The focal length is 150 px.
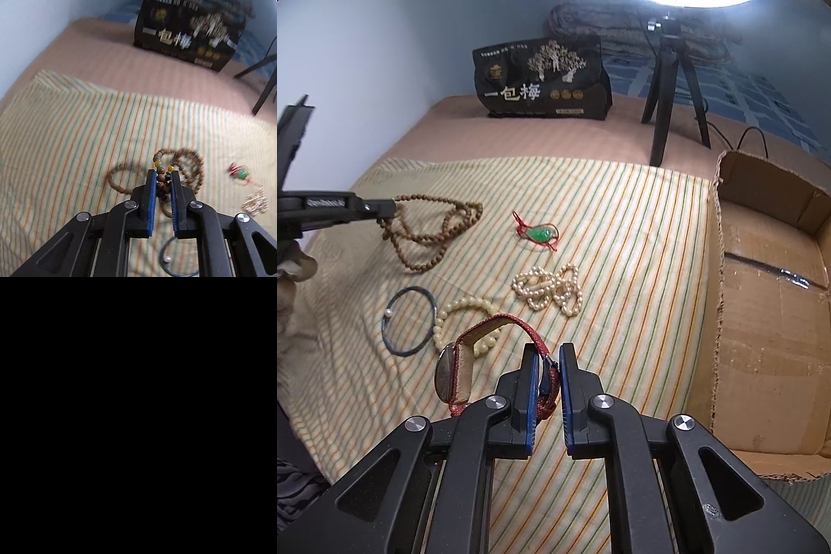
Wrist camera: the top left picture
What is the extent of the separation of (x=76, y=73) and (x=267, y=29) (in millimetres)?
1735

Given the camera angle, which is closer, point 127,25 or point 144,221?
point 144,221

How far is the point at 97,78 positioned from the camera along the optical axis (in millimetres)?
254

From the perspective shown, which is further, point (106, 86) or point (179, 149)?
point (106, 86)

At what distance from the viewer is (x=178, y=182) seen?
10.2cm

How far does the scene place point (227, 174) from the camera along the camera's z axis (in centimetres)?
20.0

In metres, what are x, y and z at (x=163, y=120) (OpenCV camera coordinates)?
(0.038, -0.028, 0.228)

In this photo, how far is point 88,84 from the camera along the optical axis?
9.43 inches

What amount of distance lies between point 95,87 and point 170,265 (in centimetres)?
28.0

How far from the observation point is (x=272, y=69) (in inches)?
19.79

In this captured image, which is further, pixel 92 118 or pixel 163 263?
pixel 92 118

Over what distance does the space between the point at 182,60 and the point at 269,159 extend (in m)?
0.297

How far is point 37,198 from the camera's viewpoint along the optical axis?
153mm

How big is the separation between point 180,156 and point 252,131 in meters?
0.180

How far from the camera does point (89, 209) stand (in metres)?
0.159

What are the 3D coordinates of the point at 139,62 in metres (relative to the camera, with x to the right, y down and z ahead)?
(-0.002, -0.157, 0.293)

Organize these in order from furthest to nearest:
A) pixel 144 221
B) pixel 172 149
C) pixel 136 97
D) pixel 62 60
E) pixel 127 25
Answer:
pixel 127 25
pixel 62 60
pixel 136 97
pixel 172 149
pixel 144 221

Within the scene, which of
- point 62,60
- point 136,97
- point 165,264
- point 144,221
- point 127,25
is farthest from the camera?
point 127,25

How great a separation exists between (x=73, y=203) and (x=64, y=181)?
2.8 centimetres

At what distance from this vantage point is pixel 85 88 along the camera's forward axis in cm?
23.5

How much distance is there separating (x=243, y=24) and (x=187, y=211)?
0.374m

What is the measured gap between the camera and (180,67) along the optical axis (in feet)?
1.008

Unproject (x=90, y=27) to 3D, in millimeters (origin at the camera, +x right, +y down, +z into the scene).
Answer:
(-152, -312, 341)
